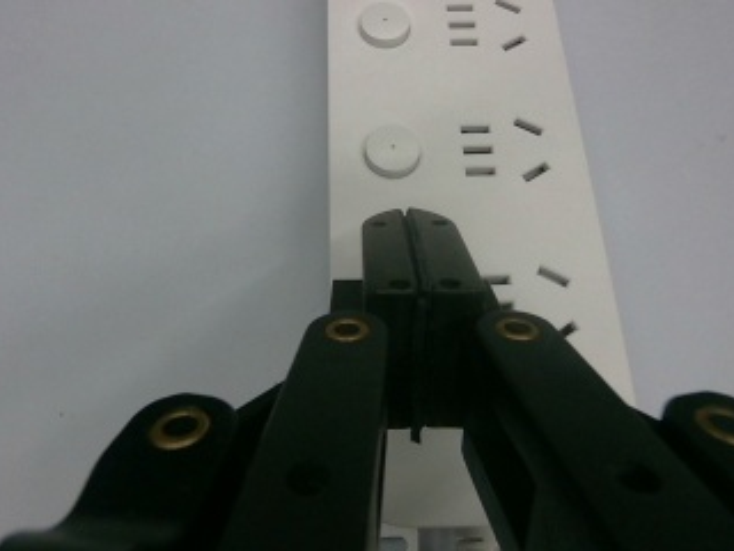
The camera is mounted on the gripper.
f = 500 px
Input: So if the round switch button at (393,150) were to go to where the power strip at (469,171) is, what's that move in the camera's left/right, up/down and forward/back? Give it in centimeters. No need to be exact. Positive means right and up and forward.
Output: (+2, -1, +0)
Input: Estimate the width of the round switch button: is it below 2.5 cm? Reply YES or NO.
Output: YES
